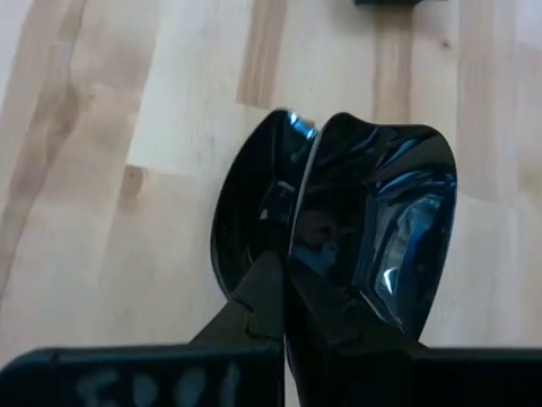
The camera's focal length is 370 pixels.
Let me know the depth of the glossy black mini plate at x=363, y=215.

12.3 cm

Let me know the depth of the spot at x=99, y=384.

3.5 cm

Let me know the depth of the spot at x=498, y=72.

23.8 cm

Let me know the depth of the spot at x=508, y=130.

23.0 cm

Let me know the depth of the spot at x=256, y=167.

14.6 cm

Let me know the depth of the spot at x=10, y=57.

15.9 cm

